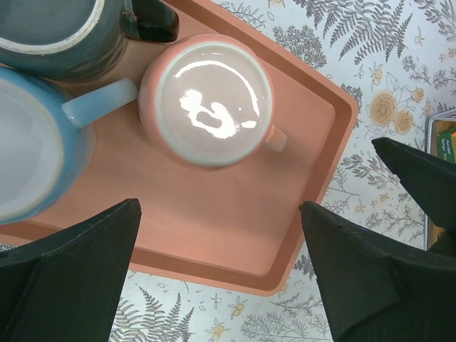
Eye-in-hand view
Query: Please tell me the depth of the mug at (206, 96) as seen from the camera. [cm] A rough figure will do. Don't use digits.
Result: Sixteen centimetres.
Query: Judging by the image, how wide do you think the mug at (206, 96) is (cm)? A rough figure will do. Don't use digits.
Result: Eight centimetres.
